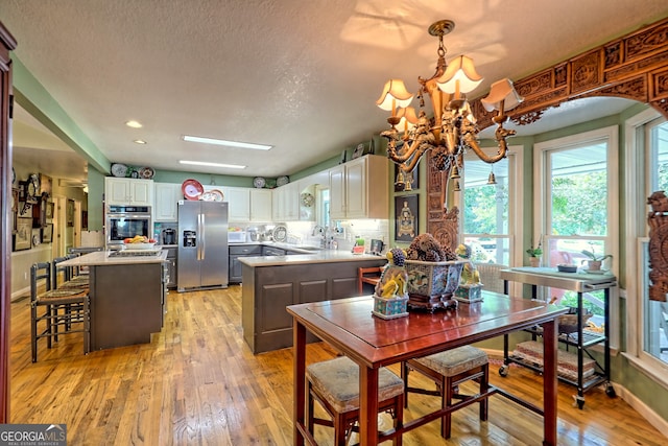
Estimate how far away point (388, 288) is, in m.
1.58
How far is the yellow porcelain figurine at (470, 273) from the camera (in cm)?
187.4
